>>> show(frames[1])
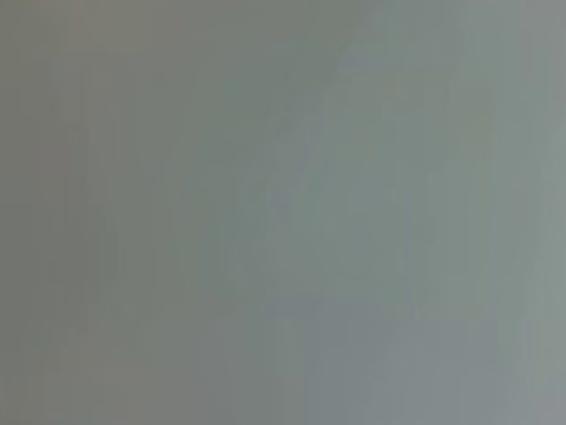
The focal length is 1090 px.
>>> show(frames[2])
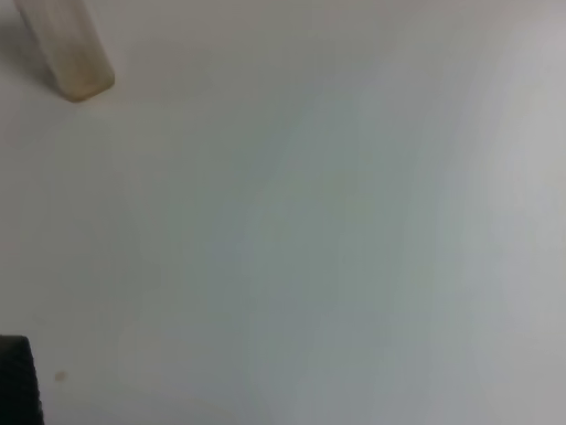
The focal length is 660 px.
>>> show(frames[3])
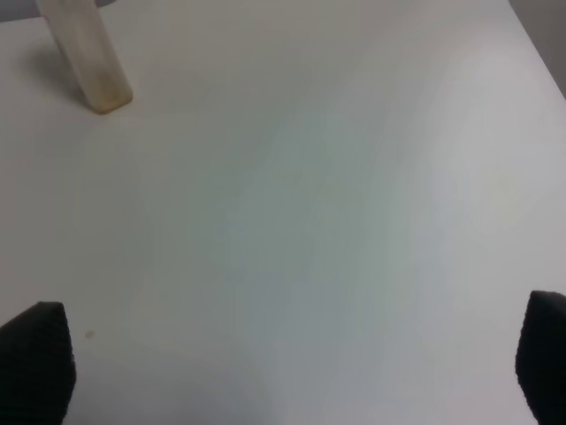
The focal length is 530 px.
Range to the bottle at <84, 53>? 460 millimetres
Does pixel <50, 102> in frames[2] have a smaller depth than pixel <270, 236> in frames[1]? No
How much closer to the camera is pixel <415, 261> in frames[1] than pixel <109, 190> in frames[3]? 62 millimetres
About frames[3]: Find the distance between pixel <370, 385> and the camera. 333 millimetres
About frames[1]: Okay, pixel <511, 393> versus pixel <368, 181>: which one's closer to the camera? Pixel <511, 393>
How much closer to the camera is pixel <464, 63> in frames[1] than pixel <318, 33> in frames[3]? 126 millimetres
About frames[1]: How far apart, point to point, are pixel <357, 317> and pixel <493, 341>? 48 millimetres
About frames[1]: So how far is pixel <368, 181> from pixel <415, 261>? 41 millimetres
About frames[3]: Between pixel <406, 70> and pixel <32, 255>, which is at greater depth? Pixel <406, 70>
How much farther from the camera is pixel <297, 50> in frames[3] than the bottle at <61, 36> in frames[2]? 76 millimetres
